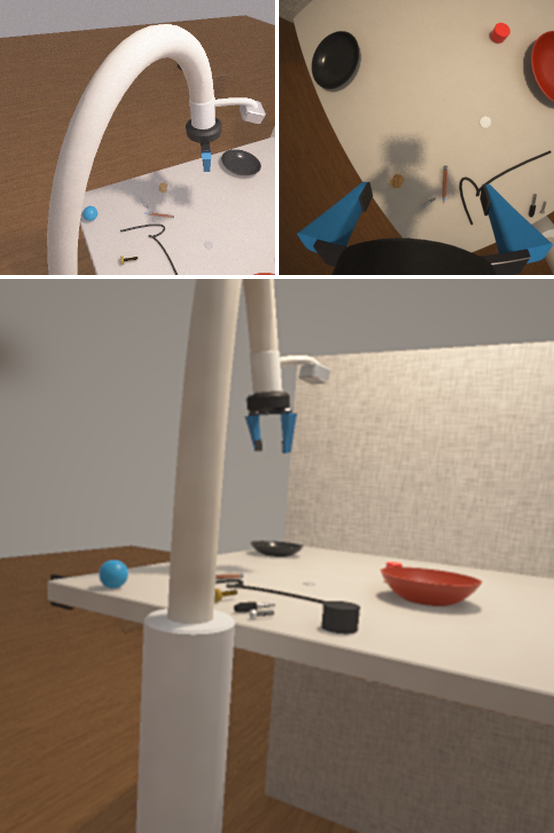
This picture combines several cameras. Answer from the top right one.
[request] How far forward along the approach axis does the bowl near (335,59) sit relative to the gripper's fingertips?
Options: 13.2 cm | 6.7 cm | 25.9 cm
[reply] 25.9 cm
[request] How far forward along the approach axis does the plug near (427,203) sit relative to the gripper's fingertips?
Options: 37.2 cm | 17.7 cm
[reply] 17.7 cm
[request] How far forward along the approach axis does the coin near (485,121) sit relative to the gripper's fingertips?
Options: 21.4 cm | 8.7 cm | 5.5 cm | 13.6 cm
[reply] 21.4 cm
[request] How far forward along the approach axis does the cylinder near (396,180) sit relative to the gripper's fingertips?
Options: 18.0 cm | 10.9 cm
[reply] 18.0 cm
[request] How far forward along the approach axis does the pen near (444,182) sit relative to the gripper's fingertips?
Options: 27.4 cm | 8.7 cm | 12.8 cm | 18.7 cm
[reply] 18.7 cm
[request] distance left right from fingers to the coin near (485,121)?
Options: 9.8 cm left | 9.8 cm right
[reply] 9.8 cm right
